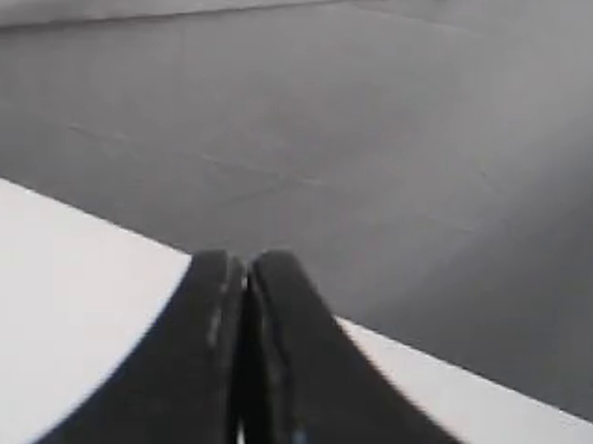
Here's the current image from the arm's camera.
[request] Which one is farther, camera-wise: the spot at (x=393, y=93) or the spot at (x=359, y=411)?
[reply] the spot at (x=393, y=93)
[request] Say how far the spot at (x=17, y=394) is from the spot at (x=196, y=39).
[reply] 64 cm
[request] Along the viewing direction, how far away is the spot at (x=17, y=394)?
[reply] 55 cm
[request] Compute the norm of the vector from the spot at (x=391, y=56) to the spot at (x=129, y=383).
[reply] 101 cm
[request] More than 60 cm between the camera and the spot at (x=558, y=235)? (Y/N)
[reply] Y
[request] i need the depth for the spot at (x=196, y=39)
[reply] 111 cm
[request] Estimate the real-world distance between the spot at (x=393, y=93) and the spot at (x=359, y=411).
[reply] 102 cm
